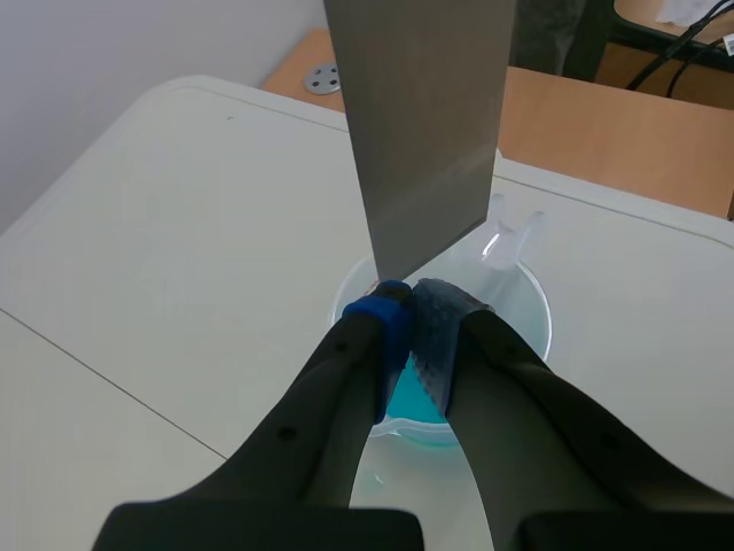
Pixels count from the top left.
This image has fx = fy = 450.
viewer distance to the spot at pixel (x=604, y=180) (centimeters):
58.2
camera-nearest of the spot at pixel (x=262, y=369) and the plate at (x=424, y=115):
plate at (x=424, y=115)
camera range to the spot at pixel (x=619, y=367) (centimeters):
25.3
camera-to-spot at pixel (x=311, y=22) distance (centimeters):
84.2
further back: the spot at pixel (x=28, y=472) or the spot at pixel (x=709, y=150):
spot at pixel (x=709, y=150)
